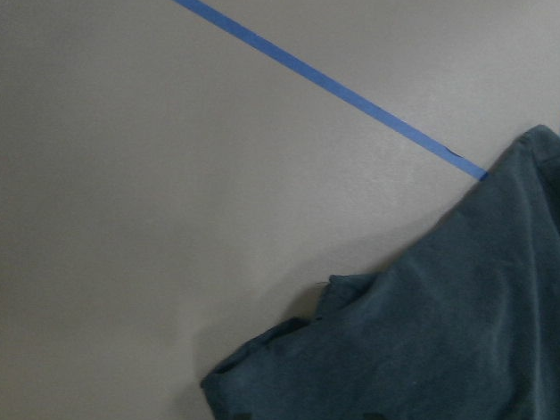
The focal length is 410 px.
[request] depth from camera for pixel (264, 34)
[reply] Pixel (264, 34) sits about 10.8 inches away.
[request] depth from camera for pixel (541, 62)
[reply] Pixel (541, 62) sits about 13.9 inches away.
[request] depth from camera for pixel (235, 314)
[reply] Pixel (235, 314) sits about 9.0 inches away.
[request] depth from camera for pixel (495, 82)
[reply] Pixel (495, 82) sits about 13.0 inches away.
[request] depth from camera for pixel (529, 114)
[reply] Pixel (529, 114) sits about 13.1 inches away.
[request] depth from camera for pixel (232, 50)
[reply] Pixel (232, 50) sits about 10.4 inches away.
